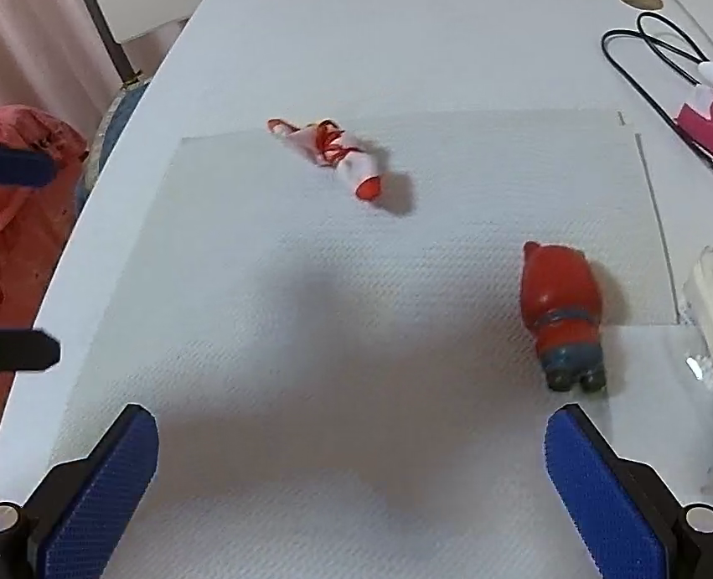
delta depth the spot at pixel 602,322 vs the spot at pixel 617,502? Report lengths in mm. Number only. 169
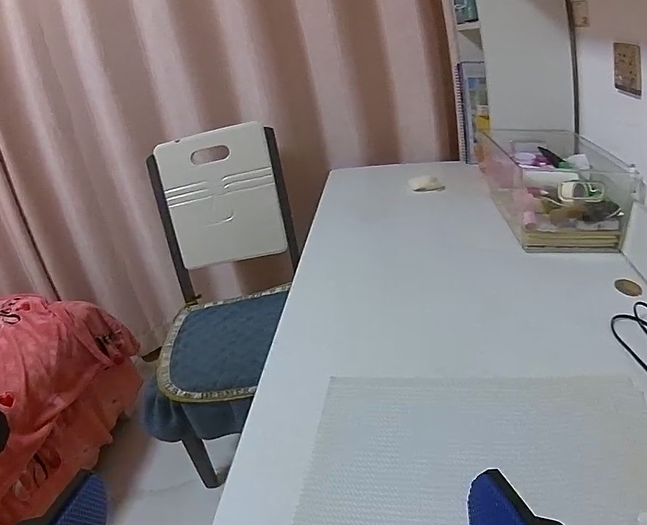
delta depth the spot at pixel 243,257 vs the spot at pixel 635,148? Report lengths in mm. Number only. 669
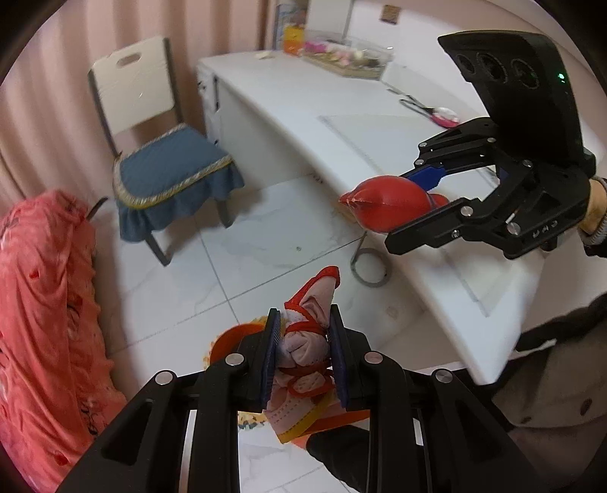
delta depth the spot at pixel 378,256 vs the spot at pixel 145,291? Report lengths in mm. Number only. 225
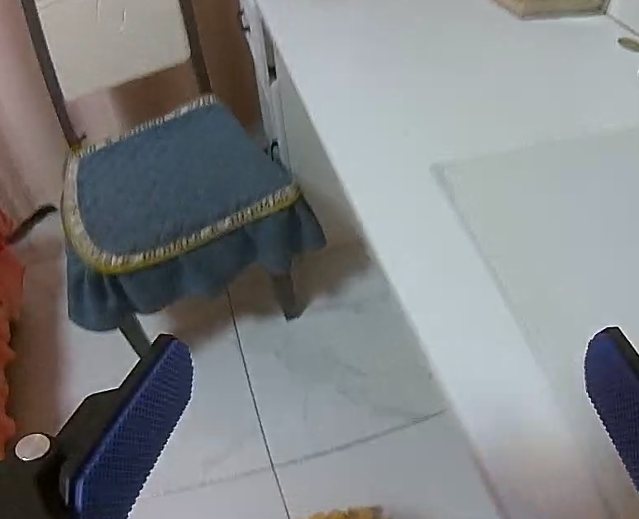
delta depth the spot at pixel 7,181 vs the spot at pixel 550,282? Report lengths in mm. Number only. 993
